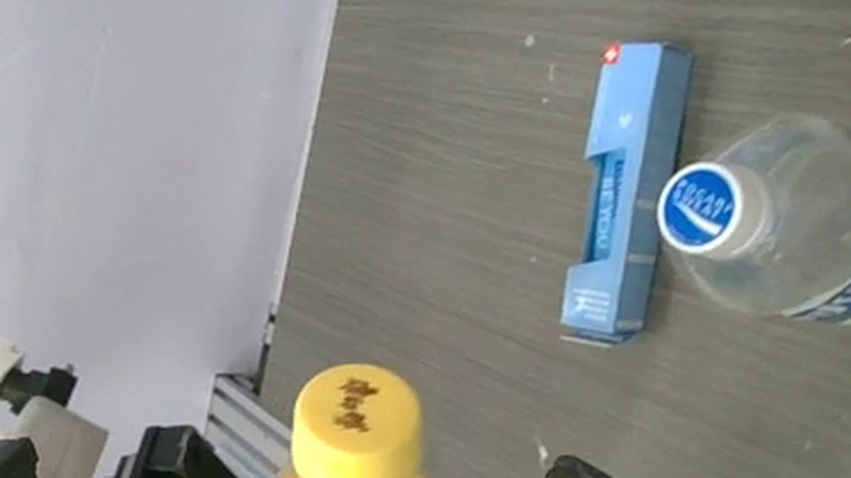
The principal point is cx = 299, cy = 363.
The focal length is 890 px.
Give me the signed offset of the bottle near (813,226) from the camera along each of the axes x right, y down, z forward, in metres.

(0.167, -0.044, 0.287)

What is the position of the blue label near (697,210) in metres, measured from the camera along the axes x right, y down, z forward?

(0.128, -0.049, 0.286)

